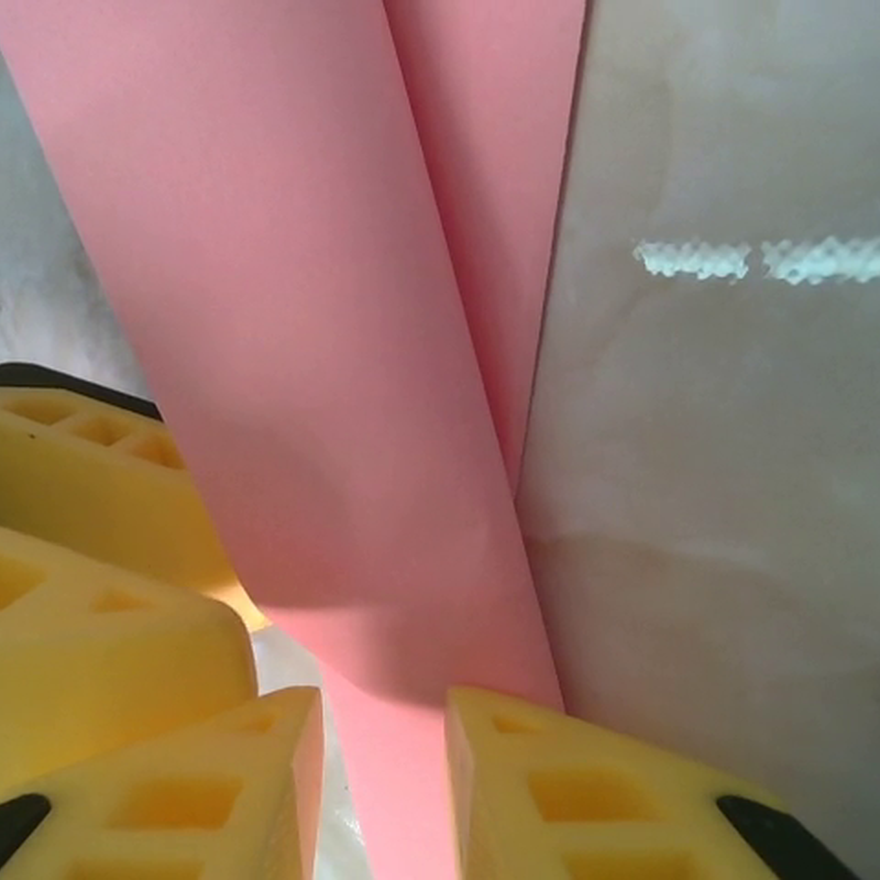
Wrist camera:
The vertical component of the paper located at (307, 332)'s offset from the gripper axis, in the wrist image, is 5 cm up.
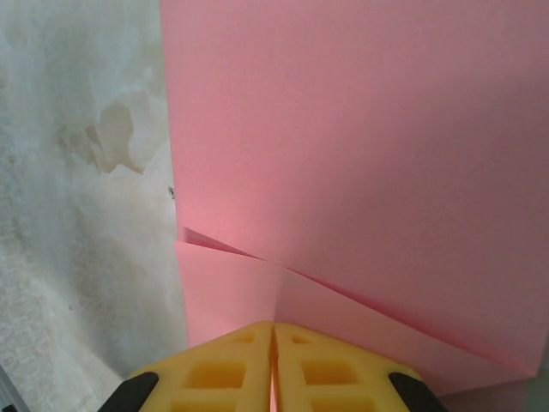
The vertical component of the doubled paper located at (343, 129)'s offset from the gripper axis, in the wrist image, is 6 cm up.
